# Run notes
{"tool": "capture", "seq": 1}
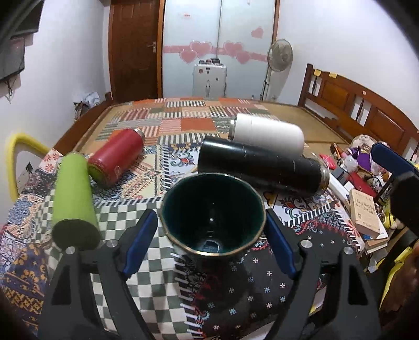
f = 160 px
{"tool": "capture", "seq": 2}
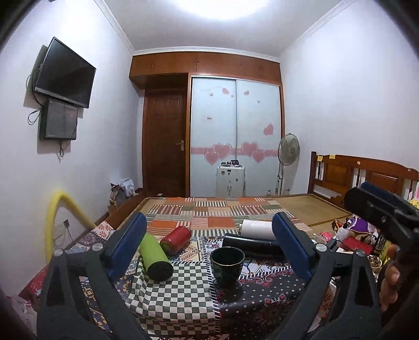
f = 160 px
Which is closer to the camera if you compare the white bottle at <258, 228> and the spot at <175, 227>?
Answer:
Going with the white bottle at <258, 228>.
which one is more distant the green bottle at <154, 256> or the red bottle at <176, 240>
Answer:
That would be the red bottle.
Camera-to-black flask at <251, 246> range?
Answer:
Depth: 409 mm.
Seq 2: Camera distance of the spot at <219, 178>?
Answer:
Estimated at 2111 mm.
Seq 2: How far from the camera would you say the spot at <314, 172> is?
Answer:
Depth: 1681 mm.
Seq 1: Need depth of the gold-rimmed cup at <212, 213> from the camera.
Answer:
Maybe 153 mm.
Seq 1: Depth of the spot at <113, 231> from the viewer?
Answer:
Estimated at 175 mm.
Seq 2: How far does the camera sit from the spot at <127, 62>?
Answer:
I'd say 1952 mm.
